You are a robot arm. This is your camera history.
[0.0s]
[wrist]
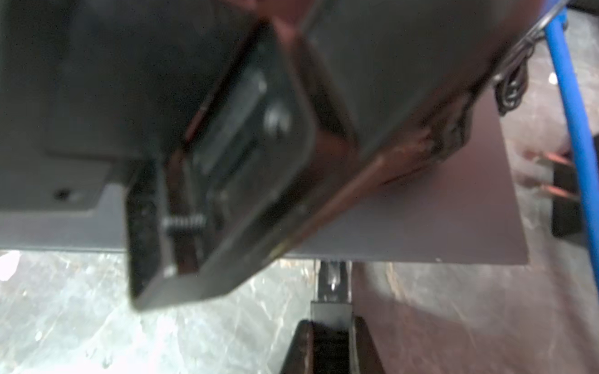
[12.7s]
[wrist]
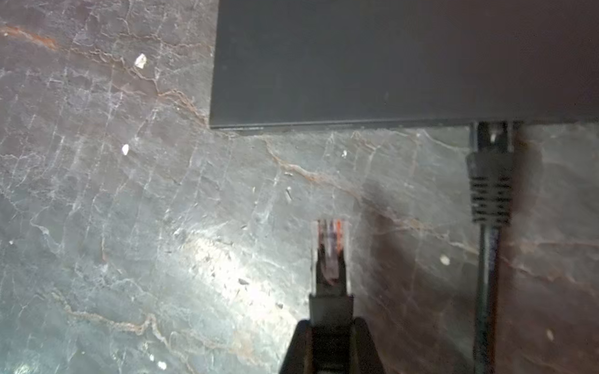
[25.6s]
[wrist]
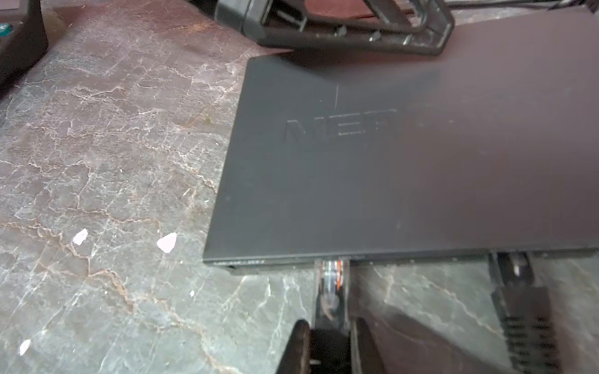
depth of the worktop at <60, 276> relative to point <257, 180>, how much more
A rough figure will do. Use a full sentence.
Depth-wise, the worktop at <60, 276> exceeds point <257, 180> by 3 centimeters.
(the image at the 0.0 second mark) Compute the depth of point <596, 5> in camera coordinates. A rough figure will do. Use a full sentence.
Point <596, 5> appears at a camera distance of 14 centimeters.
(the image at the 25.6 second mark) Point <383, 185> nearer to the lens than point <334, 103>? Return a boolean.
true
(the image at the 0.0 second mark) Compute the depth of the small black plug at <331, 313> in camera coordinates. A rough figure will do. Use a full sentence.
In camera coordinates, the small black plug at <331, 313> has a depth of 9 centimeters.
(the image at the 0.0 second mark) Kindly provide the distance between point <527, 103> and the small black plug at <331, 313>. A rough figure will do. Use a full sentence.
A straight line from point <527, 103> to the small black plug at <331, 313> would be 13 centimeters long.
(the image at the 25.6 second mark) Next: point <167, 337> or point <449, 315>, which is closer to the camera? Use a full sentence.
For point <167, 337> versus point <449, 315>, closer to the camera is point <449, 315>.
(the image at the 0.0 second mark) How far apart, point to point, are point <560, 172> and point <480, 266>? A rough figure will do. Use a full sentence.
Measured point to point, point <560, 172> and point <480, 266> are 5 centimeters apart.
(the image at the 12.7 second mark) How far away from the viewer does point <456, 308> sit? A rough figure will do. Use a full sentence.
Point <456, 308> has a depth from the camera of 11 centimeters.
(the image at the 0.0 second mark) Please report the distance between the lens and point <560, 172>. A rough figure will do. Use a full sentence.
The depth of point <560, 172> is 12 centimeters.
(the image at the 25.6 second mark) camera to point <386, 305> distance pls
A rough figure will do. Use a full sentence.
From the lens, point <386, 305> is about 11 centimeters away.
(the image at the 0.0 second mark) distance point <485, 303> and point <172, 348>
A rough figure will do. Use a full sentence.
The direct distance between point <485, 303> and point <172, 348> works out to 11 centimeters.
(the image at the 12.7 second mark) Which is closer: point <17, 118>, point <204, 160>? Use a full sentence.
Of the two, point <17, 118> and point <204, 160>, the one nearest the camera is point <204, 160>.
